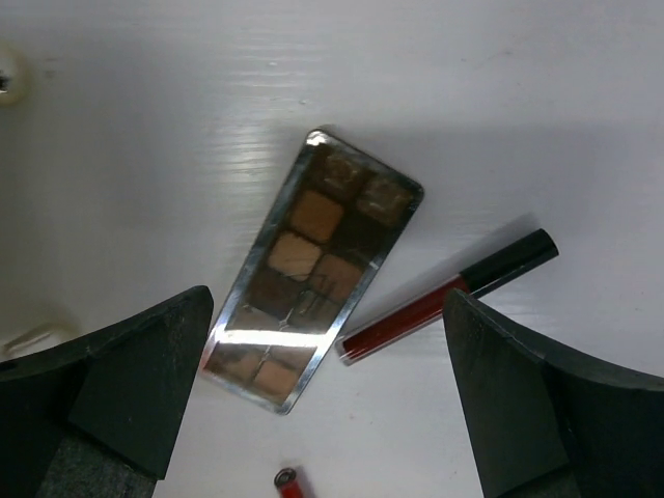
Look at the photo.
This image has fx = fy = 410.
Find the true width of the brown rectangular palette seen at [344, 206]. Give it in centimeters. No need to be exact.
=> 5 centimeters
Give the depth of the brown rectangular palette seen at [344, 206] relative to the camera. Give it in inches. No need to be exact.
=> 7 inches
